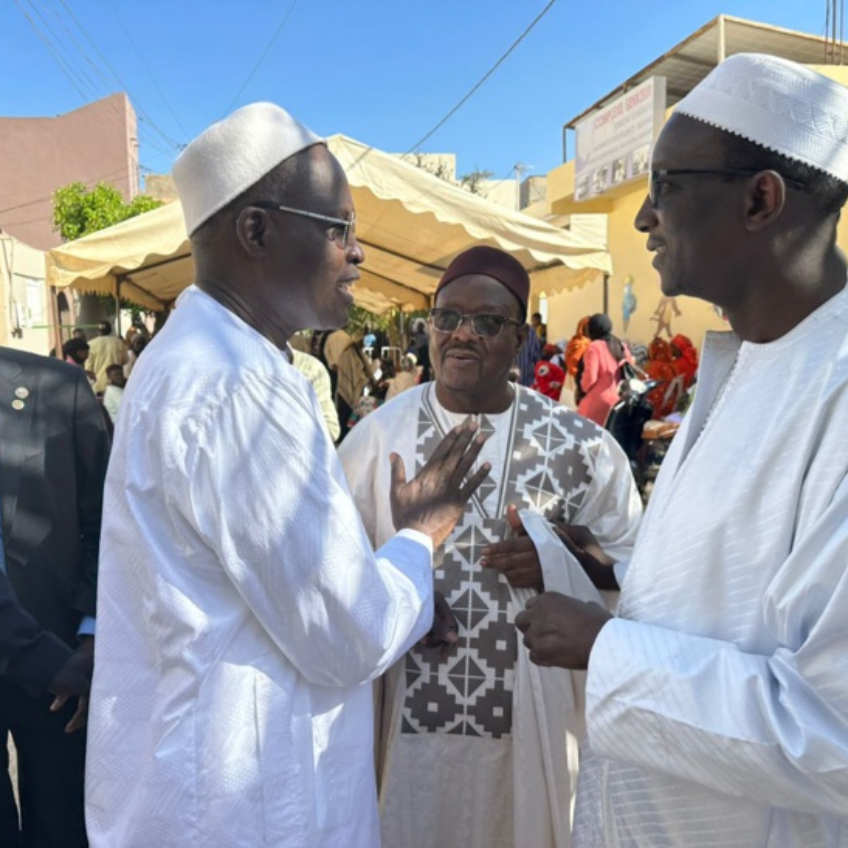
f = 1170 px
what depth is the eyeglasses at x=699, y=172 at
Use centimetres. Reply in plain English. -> From the viewpoint of this photo, the eyeglasses at x=699, y=172 is 130.8 cm away.
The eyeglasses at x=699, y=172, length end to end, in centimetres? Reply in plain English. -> Lengthwise, the eyeglasses at x=699, y=172 comes in at around 17.9 cm.
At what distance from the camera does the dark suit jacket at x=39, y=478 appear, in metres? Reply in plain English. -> The z-distance from the camera to the dark suit jacket at x=39, y=478 is 1.917 m.
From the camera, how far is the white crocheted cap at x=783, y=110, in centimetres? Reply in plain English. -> The white crocheted cap at x=783, y=110 sits 127.2 cm from the camera.
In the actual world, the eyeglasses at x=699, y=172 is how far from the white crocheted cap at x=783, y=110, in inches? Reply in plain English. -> The segment joining the eyeglasses at x=699, y=172 and the white crocheted cap at x=783, y=110 has a length of 4.2 in.
